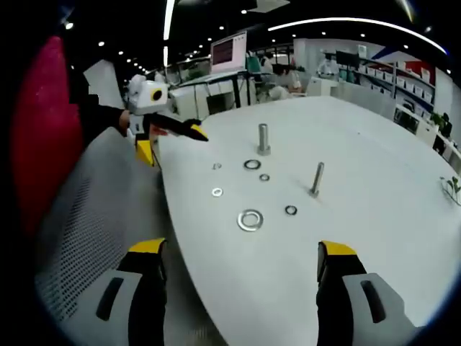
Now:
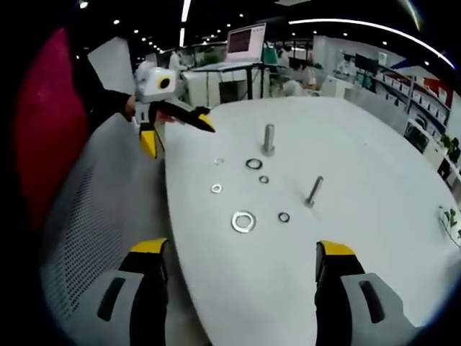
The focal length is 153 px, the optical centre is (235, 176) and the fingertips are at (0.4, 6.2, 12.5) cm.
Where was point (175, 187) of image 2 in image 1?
[174, 196]
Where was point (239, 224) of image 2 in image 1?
[245, 223]
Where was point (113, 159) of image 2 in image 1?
[109, 171]
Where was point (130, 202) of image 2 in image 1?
[128, 211]
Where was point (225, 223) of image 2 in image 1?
[230, 223]
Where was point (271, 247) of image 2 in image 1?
[282, 241]
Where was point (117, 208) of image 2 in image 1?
[116, 216]
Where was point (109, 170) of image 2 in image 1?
[106, 181]
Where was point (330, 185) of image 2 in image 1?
[332, 174]
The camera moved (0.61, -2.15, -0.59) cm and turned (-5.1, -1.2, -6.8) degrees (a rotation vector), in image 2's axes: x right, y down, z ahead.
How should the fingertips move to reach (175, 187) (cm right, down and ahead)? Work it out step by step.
Same point in image 1: (174, 196)
Lens distortion: small
Corrected for the turn = (174, 196) rotated by (5.1, 1.2, 6.8) degrees = (177, 175)
Shift in y = 175 − 187 = -12 px
Pixels from centre = 175 − 176 = -1 px
Depth = (focal length × move down − pixels from centre × move ahead) / shift = (153 × (-2.15) − (-1) × (-0.59)) / (-12) = (-328.95 − 0.59) / (-12) = -329.54 / (-12) = 27.5 cm
Right of the camera ≈ -11.4 cm
Down from the camera ≈ 2.0 cm
From the fingertips = (right, down, depth) − fingertips = (-11.4, 2.0, 27.5) − (0.4, 6.2, 12.5) = (-11.8, -4.2, 15.0) cm
Would the fingertips close on that exact spot? no
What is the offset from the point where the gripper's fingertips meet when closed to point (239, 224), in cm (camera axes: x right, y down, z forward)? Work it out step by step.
Same point in image 1: (245, 223)
Lens distortion: small
Corrected for the turn = (245, 223) rotated by (5.1, 1.2, 6.8) degrees = (243, 210)
Shift in y = 210 − 224 = -14 px
Pixels from centre = 210 − 176 = 34 px
Depth = (focal length × move down − pixels from centre × move ahead) / shift = (153 × (-2.15) − 34 × (-0.59)) / (-14) = (-328.95 − (-20.06)) / (-14) = -308.89 / (-14) = 22.1 cm
Right of the camera ≈ 0.5 cm
Down from the camera ≈ 7.2 cm
From the fingertips = (right, down, depth) − fingertips = (0.5, 7.2, 22.1) − (0.4, 6.2, 12.5) = (0.1, 1.0, 9.6) cm
Would the fingertips close on that exact spot? no
